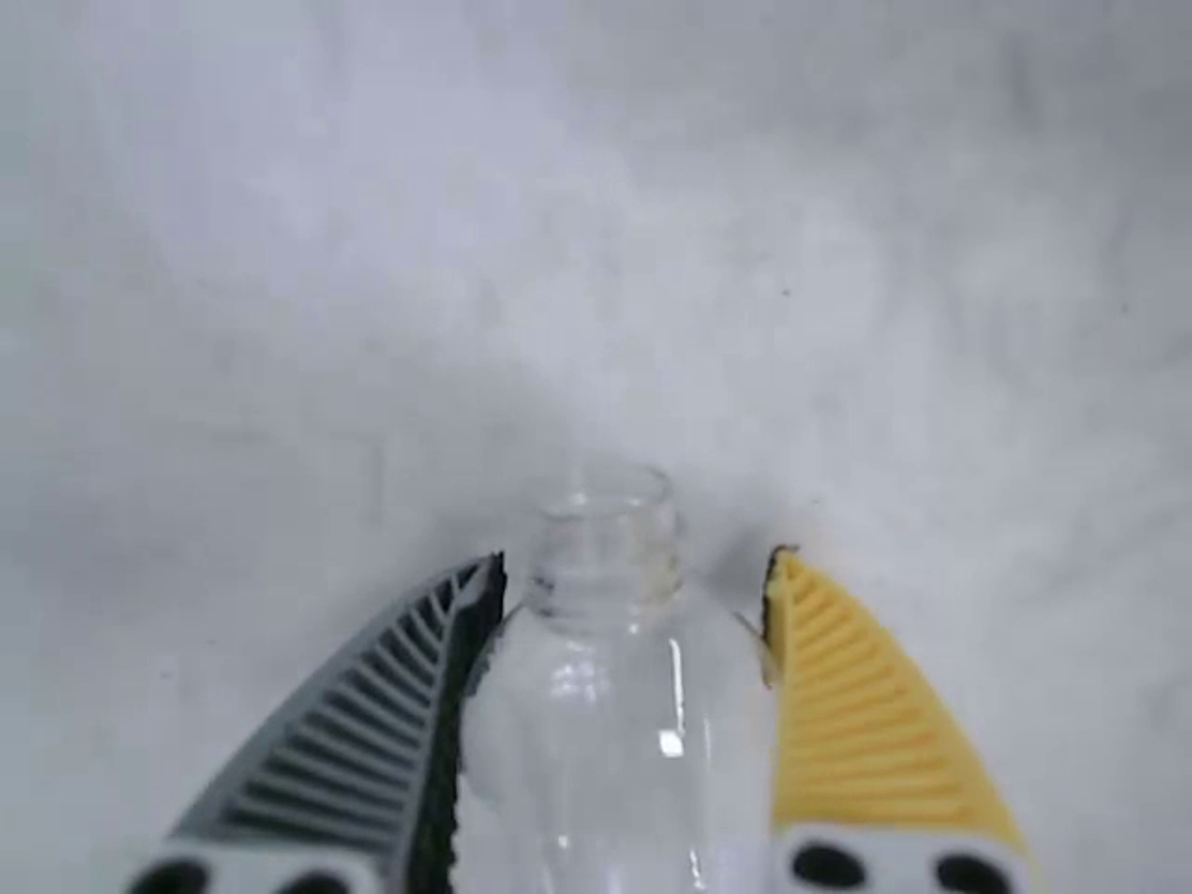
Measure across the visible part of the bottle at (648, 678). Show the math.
Real size ≈ 3.9 cm
Opposite edges: (474, 678), (773, 678)
Size in pixels = 773 - 474 = 299 px
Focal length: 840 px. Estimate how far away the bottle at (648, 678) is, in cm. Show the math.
Depth = focal length * real size / size in pixels = 840 * 3.9 / 299 = 11.0 cm
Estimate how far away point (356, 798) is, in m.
0.085
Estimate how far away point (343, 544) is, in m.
0.143
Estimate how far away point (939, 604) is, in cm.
14.1
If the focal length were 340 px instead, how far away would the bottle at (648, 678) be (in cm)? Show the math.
Depth = focal length * real size / size in pixels = 340 * 3.9 / 299 = 4.4 cm
